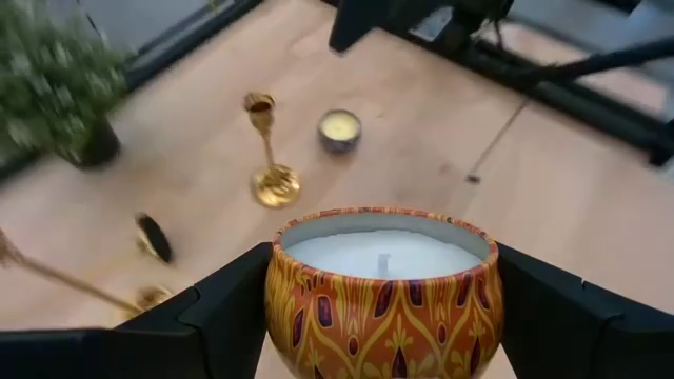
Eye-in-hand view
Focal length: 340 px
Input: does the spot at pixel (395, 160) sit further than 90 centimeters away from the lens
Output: Nope
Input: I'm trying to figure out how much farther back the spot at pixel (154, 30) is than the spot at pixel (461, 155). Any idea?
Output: 12.1 centimeters
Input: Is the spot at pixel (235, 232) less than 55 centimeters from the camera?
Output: Yep
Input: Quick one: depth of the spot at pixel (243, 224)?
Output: 44.0 centimeters
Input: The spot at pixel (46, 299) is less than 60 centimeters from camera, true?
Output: Yep
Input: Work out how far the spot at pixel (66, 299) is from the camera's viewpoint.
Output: 38.2 centimeters
